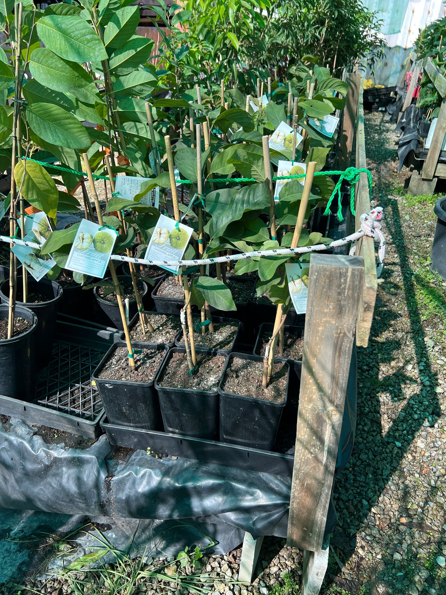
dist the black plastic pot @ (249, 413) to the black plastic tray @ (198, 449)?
14.1 centimeters or so.

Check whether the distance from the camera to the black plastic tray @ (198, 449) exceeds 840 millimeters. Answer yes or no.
Yes.

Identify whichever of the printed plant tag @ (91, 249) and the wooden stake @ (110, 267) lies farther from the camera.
I'd go with the wooden stake.

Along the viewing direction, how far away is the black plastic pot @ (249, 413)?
Roughly 105.2 centimeters.

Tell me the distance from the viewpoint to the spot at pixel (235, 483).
Maybe 106.4 centimeters.

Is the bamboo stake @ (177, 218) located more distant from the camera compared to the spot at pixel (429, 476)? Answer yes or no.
No.

